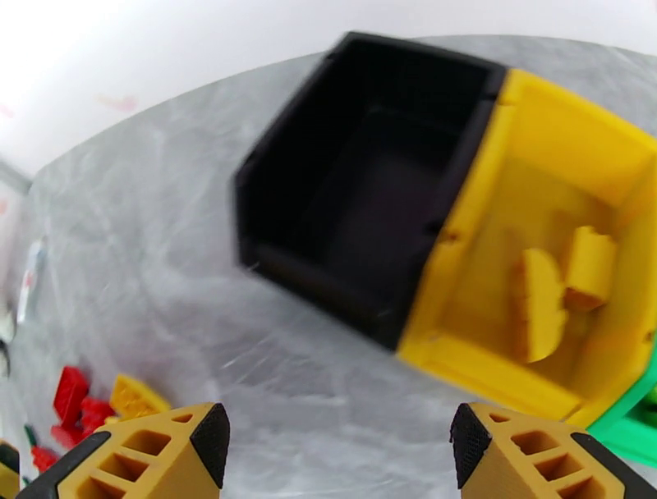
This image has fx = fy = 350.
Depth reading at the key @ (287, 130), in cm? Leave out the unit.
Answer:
key not visible
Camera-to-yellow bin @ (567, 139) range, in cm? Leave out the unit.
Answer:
17.9
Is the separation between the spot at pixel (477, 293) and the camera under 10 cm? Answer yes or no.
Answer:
no
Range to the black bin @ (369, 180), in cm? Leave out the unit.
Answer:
25.4
